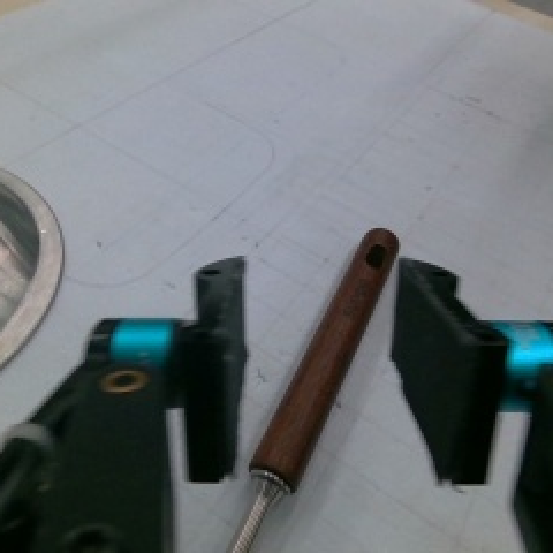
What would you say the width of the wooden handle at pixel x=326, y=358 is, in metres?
The wooden handle at pixel x=326, y=358 is roughly 0.016 metres across.
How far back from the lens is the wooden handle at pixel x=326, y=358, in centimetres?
The camera is separated from the wooden handle at pixel x=326, y=358 by 18.5 centimetres.
